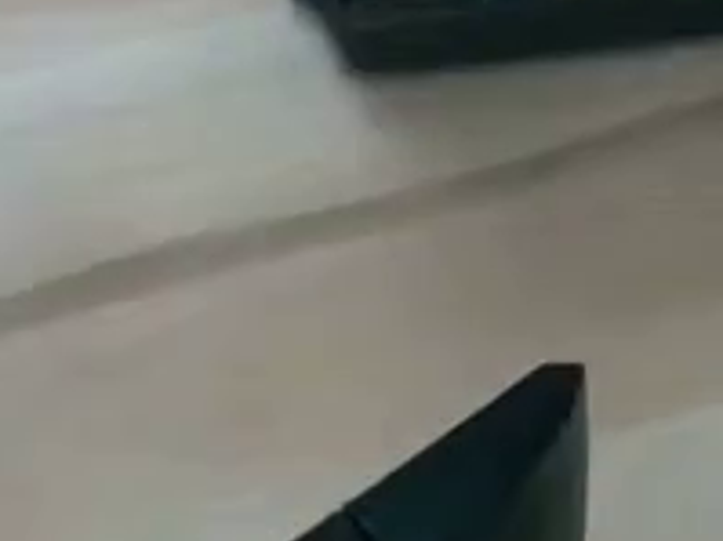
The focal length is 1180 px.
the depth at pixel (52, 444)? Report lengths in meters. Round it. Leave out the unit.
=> 0.21
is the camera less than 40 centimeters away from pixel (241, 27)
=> yep
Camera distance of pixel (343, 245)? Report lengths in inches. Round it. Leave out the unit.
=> 8
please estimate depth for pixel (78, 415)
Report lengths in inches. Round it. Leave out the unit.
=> 8
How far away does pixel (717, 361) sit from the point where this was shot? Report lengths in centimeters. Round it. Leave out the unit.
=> 19
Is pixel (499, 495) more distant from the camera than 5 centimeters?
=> yep
